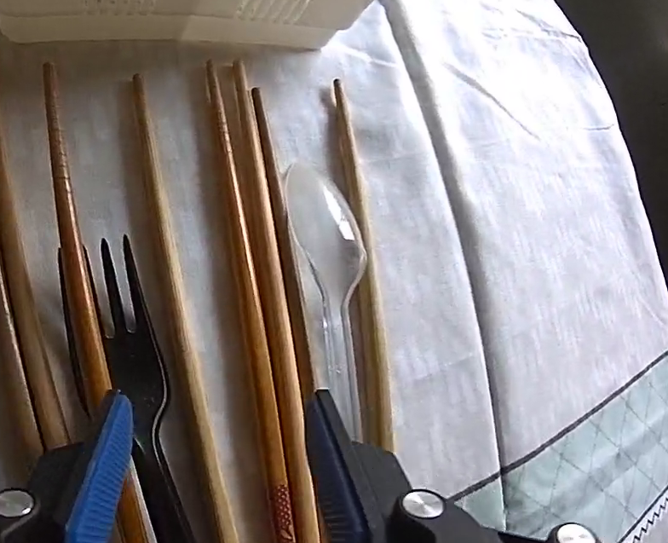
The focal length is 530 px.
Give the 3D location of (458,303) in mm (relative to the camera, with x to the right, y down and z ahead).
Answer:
(50, 13, 205)

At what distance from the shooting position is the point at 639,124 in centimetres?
73.9

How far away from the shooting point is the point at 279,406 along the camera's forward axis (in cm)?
15.5

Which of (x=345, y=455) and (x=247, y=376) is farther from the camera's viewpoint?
(x=247, y=376)

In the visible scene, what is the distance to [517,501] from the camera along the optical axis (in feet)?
0.65

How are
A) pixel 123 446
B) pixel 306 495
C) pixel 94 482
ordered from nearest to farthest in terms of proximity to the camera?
pixel 94 482 → pixel 123 446 → pixel 306 495

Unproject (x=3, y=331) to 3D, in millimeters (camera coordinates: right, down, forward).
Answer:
(-88, 16, 121)

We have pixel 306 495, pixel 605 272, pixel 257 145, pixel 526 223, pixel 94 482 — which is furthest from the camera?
pixel 605 272

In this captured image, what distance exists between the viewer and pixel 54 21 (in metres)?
0.14

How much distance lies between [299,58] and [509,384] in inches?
6.22

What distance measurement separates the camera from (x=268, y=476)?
0.485 feet

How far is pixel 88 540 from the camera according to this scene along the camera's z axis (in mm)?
70

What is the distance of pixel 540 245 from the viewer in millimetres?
244

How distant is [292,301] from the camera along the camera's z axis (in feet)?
0.55

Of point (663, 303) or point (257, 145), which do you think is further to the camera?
point (663, 303)

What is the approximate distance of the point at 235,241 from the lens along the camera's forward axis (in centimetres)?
16.1

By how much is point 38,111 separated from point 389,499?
14.9 cm

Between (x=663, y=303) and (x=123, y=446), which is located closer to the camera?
(x=123, y=446)

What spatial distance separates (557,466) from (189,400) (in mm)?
172

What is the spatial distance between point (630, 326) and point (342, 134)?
210 mm

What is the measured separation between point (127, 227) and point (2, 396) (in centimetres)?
6.2

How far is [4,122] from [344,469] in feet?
0.46

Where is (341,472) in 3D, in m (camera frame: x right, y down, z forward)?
(0.002, 0.037, 0.092)
